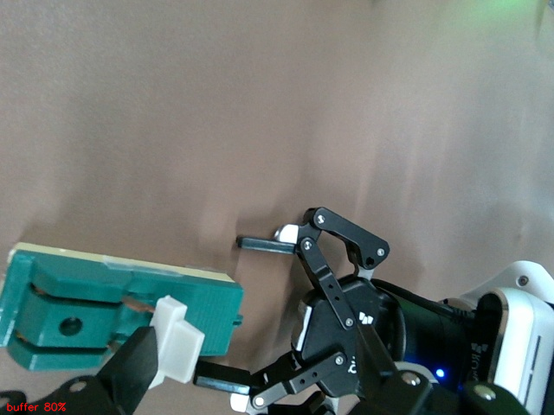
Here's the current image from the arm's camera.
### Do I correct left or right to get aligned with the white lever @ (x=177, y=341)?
Left.

